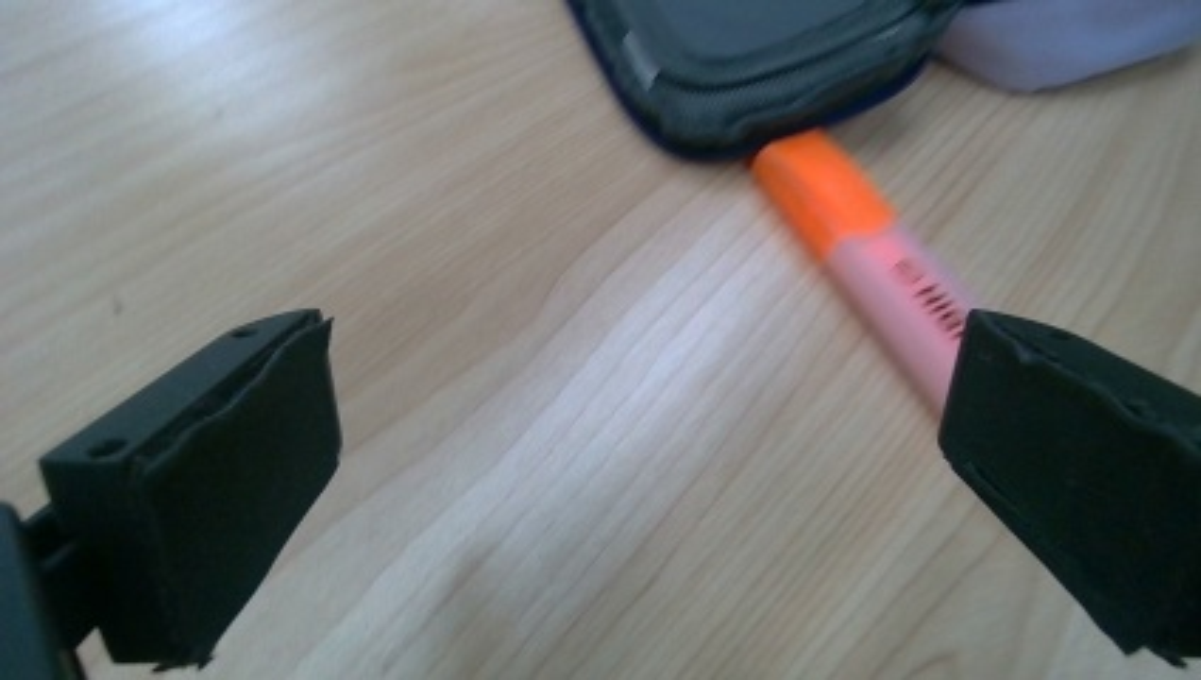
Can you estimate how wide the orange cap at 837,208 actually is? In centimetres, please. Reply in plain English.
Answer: Measured across, the orange cap at 837,208 comes to 2.5 centimetres.
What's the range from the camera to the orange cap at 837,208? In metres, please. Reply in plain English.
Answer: The distance from the camera to the orange cap at 837,208 is 0.171 metres.
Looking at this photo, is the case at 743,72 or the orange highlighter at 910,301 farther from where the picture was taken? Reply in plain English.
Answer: As for the case at 743,72 and the orange highlighter at 910,301, the farther away is the case.
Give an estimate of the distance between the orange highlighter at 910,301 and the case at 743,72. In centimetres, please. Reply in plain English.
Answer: The orange highlighter at 910,301 and the case at 743,72 are 8.9 centimetres apart.
